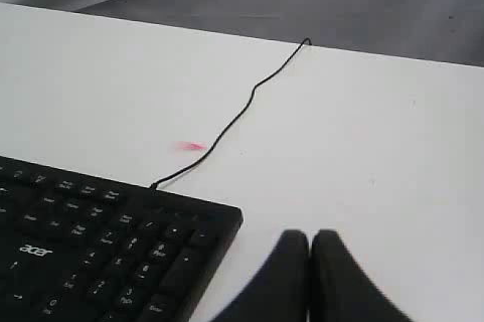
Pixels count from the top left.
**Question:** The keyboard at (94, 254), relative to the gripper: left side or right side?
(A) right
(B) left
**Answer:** (B)

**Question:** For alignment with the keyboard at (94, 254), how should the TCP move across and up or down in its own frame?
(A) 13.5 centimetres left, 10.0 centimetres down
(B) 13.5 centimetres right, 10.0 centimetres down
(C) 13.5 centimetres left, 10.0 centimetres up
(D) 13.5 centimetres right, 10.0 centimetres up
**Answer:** (A)

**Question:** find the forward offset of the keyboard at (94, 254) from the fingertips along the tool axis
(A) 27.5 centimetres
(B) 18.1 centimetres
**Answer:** (B)

